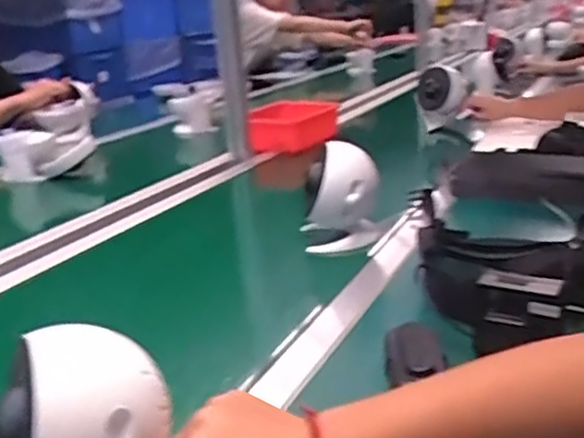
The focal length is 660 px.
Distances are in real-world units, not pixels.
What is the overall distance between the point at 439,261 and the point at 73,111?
47.25 inches

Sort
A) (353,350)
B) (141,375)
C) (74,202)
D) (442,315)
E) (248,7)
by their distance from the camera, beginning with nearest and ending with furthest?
(141,375) → (442,315) → (353,350) → (74,202) → (248,7)

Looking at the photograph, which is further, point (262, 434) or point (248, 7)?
point (248, 7)

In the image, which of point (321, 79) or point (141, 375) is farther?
point (321, 79)

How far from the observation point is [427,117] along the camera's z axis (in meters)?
1.575

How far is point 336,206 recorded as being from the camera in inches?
34.64

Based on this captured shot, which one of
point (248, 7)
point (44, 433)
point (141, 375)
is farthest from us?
point (248, 7)

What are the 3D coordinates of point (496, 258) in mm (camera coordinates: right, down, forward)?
(215, 41, 683)

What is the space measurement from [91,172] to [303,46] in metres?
1.320

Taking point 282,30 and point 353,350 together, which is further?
point 282,30

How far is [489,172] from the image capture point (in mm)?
1055

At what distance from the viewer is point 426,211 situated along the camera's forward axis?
0.998 metres

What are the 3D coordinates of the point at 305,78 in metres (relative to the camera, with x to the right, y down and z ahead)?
(0.058, -0.592, 2.775)

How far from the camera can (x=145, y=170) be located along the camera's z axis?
5.673 ft

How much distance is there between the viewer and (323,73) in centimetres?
279.3

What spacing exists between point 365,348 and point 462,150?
898mm

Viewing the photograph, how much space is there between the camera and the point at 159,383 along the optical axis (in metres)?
0.410

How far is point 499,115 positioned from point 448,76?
0.518 feet

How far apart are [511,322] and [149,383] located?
1.040 ft

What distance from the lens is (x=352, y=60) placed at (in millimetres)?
2786

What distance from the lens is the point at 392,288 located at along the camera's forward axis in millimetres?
774

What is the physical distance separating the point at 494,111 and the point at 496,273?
100.3 cm

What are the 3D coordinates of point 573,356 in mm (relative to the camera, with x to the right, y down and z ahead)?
(161, 79, 369)
